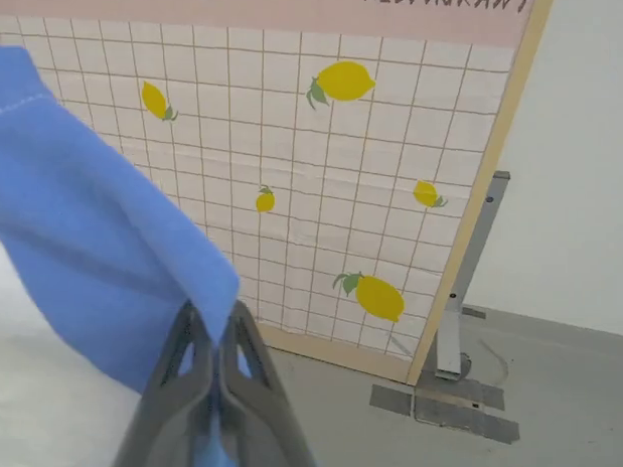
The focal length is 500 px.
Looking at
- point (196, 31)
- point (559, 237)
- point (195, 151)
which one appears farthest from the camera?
point (559, 237)

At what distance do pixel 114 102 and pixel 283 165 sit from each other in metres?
0.293

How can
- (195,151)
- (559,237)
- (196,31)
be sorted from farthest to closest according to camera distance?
(559,237) → (195,151) → (196,31)

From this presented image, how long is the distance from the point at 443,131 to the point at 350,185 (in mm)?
143

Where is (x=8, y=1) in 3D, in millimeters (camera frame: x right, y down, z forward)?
(-459, -362, 702)

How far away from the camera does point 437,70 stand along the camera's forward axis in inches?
25.75

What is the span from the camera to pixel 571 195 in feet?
2.951

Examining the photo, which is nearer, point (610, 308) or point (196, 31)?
point (196, 31)

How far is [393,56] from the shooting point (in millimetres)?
655

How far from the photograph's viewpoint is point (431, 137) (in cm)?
70.1

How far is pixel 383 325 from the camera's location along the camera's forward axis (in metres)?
0.901

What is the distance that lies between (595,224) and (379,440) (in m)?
0.498

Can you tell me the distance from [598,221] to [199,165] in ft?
2.132

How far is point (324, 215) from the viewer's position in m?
0.804

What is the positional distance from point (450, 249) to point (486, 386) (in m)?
0.356

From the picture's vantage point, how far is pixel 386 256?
81.9cm

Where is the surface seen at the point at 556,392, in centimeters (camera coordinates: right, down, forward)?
(44.1, 29.3, 100.5)

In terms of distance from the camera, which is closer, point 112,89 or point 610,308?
point 112,89

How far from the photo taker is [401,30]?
63.8 cm

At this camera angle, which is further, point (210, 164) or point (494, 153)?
point (210, 164)

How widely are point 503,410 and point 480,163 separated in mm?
493

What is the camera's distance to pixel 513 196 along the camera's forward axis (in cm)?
92.0

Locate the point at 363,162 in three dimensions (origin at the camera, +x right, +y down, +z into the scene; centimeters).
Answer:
(7.1, -9.8, 74.1)
